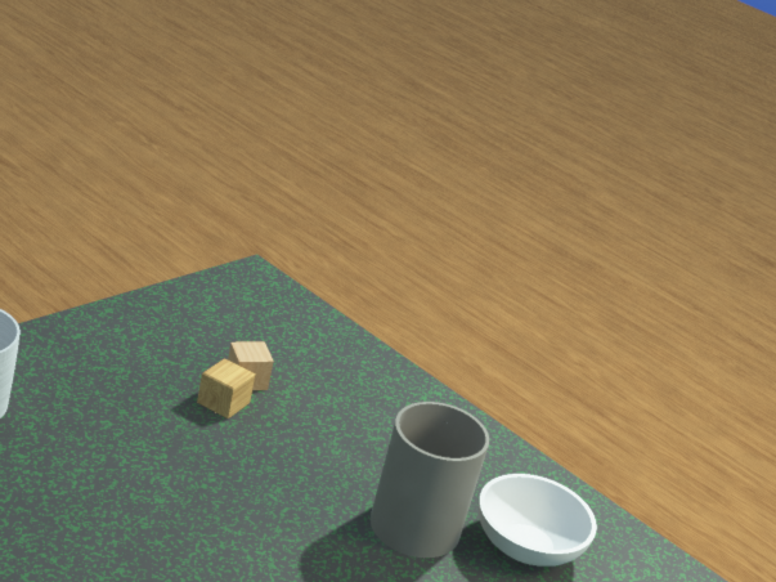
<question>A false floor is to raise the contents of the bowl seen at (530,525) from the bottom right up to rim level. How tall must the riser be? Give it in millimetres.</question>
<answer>around 34 mm</answer>
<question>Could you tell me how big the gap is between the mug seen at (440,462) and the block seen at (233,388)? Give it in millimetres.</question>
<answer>around 164 mm</answer>
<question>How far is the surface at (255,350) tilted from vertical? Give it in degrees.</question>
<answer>around 90 degrees</answer>
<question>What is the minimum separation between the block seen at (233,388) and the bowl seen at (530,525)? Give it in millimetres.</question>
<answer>around 240 mm</answer>
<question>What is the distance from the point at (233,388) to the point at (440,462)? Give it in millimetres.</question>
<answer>around 235 mm</answer>
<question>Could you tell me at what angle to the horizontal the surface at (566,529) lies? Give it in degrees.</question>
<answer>around 43 degrees</answer>
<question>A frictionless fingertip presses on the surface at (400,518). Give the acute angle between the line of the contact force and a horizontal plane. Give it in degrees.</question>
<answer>around 0 degrees</answer>
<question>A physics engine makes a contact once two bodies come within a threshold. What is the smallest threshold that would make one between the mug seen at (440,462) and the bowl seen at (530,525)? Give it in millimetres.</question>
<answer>around 8 mm</answer>
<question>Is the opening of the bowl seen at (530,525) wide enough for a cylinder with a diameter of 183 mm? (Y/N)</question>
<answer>N</answer>
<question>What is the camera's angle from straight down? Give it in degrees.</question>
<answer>around 61 degrees</answer>
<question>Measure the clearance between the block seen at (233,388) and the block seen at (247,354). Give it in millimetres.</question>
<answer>around 7 mm</answer>
